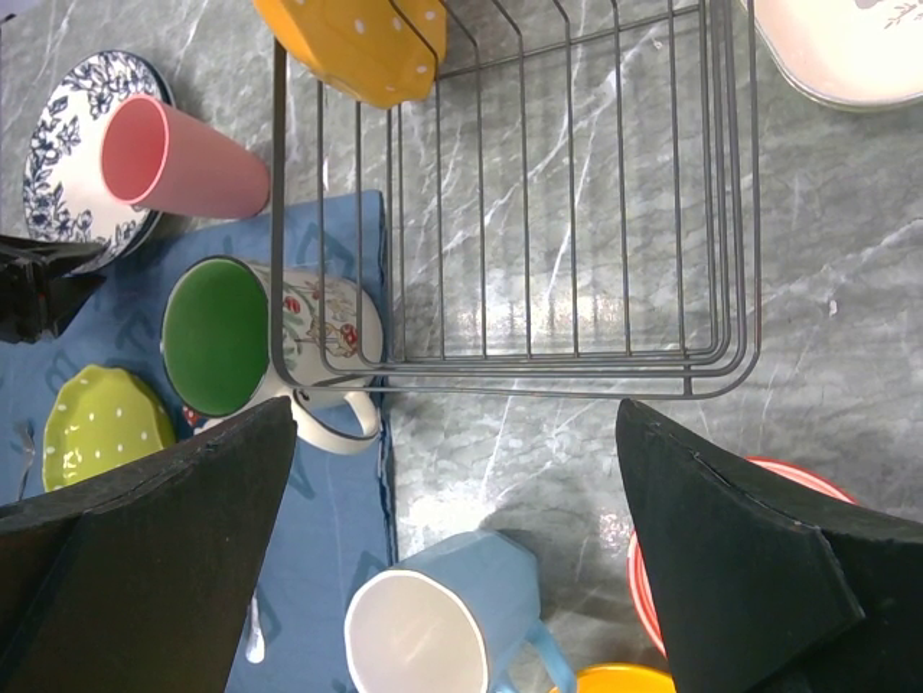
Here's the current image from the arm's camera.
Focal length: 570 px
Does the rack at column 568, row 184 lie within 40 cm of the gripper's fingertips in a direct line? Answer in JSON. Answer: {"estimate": true}
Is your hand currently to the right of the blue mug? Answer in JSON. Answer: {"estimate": true}
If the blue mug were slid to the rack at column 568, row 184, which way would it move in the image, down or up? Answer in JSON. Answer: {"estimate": "up"}
